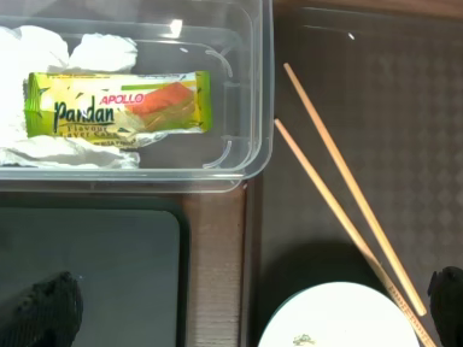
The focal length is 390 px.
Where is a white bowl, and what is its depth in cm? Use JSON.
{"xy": [339, 327], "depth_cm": 30.2}
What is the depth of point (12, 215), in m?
0.30
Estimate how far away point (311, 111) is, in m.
0.34
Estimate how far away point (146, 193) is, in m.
0.31
